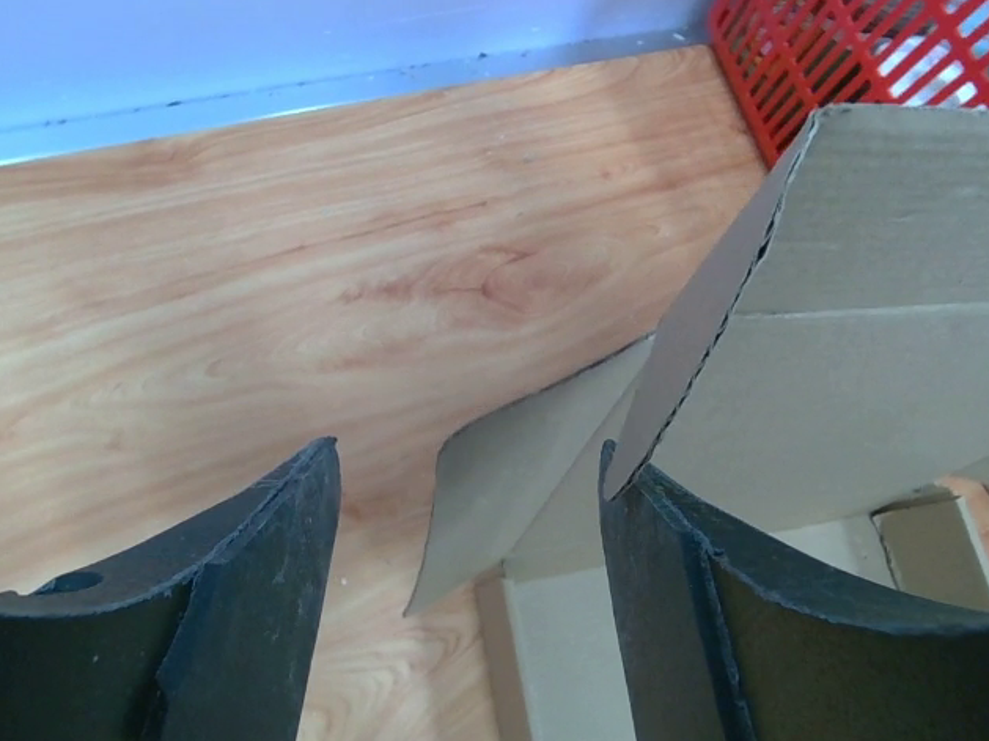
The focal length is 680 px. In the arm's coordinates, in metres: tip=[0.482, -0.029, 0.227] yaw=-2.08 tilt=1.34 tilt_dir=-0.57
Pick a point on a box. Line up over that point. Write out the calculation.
Box: at (886, 350)
Going straight down, the gripper lands at: (362, 589)
Error right in the picture ≈ 0.113 m
Error up in the picture ≈ 0.037 m
Picture right, in the arm's axes = (cos(yaw), sin(yaw)) = (cos(-2.08), sin(-2.08)) = (-0.487, -0.873)
Picture up, in the arm's axes = (-sin(yaw), cos(yaw)) = (0.873, -0.487)
Move = error right × picture right + error up × picture up = 0.113 × (-0.487, -0.873) + 0.037 × (0.873, -0.487) = (-0.023, -0.117) m
New position = tip + move = (0.482, -0.029) + (-0.023, -0.117) = (0.459, -0.146) m
Distance to move = √((-0.023)² + (-0.117)²) = 0.119 m
Lined up before the move (within 0.02 m)? 0.119 ≥ 0.02, so no
